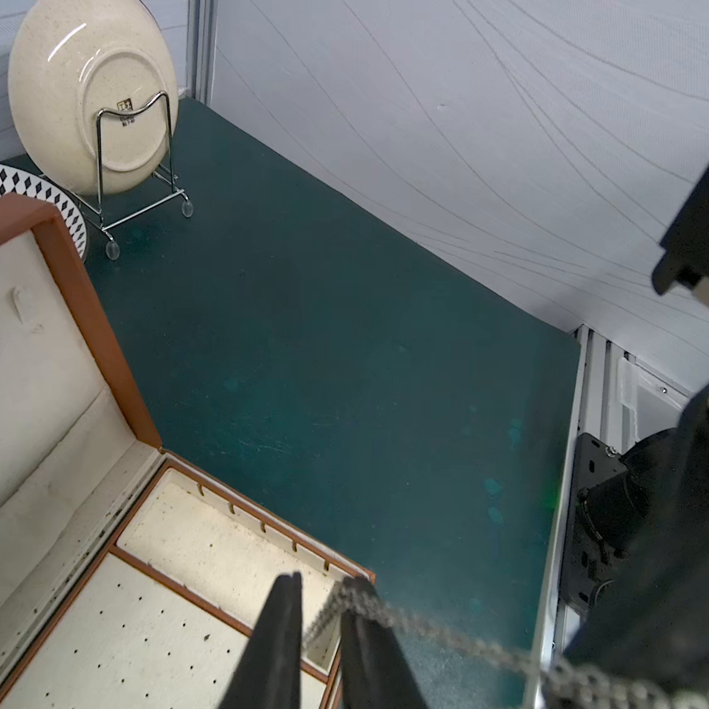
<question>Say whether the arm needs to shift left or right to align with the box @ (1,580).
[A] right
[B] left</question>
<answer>B</answer>
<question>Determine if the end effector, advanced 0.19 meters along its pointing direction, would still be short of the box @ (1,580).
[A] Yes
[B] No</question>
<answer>B</answer>
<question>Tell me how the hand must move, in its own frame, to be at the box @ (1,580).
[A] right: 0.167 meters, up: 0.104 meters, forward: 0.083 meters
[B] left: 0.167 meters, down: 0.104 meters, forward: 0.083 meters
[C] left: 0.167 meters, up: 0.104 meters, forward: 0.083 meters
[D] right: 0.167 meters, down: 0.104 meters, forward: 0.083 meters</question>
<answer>B</answer>
